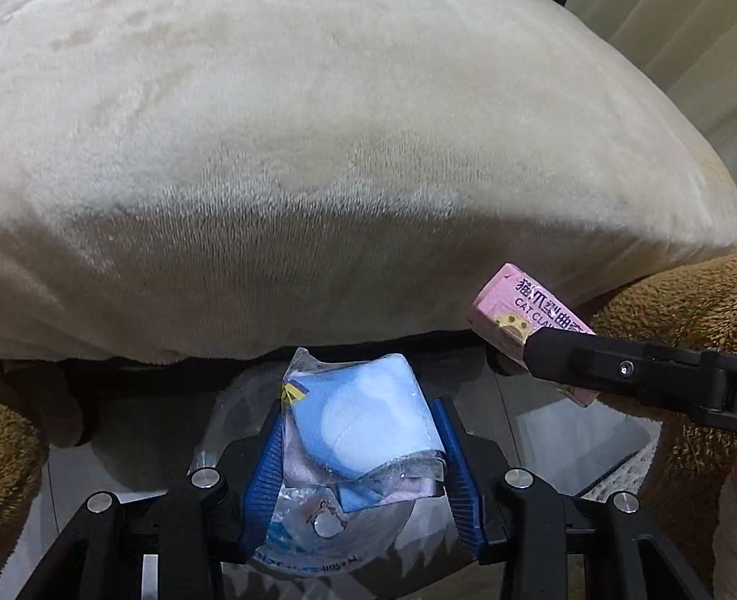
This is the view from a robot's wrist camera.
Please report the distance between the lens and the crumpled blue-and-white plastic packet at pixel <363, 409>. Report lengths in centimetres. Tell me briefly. Depth: 10.0 centimeters.
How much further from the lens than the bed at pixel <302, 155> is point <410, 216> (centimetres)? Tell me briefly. It's 2.6 centimeters farther away.
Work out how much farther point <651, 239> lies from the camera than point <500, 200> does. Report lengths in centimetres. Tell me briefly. Around 7.8 centimeters deeper.
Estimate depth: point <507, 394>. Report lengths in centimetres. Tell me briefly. Looks like 65.4 centimeters.
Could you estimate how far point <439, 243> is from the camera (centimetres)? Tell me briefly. Somewhere near 18.3 centimeters.
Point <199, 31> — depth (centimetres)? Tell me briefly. The depth is 12.6 centimeters.
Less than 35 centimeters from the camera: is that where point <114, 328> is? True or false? True
